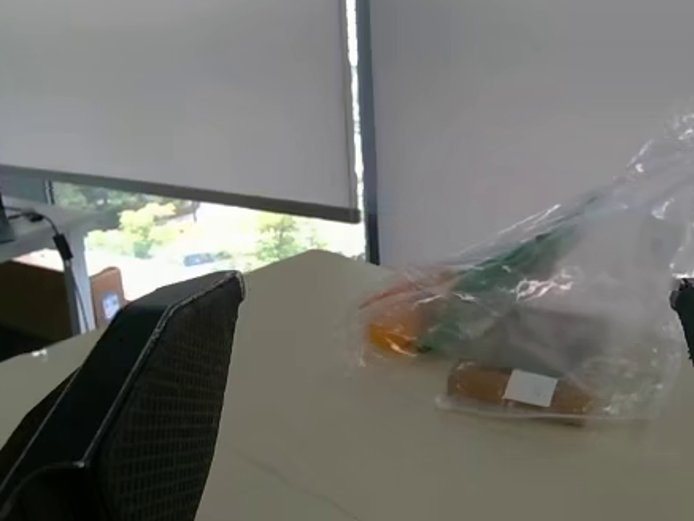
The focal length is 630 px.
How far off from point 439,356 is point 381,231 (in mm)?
530

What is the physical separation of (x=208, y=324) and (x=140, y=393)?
0.021 m

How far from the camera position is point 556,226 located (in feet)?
1.734

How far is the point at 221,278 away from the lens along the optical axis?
9.7cm

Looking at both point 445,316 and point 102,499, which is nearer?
point 102,499

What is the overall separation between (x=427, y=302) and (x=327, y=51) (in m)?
0.574

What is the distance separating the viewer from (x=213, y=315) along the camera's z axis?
0.090m

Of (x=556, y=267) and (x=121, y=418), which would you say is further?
(x=556, y=267)

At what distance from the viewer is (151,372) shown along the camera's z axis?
2.76 inches

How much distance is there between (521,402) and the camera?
509 millimetres

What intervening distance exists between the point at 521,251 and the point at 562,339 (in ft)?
0.299

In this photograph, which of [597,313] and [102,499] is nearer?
[102,499]

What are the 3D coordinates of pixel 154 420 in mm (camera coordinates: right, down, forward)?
(-21, 18, 71)

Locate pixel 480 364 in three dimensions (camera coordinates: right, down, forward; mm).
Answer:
(118, 92, 550)

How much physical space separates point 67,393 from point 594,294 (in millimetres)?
482

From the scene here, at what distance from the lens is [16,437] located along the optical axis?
63 mm

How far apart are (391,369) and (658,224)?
0.272m

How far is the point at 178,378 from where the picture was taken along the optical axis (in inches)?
3.03

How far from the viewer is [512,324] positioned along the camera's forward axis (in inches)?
20.93

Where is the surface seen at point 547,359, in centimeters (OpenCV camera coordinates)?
(16.6, 8.2, 51.1)

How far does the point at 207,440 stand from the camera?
8.5cm
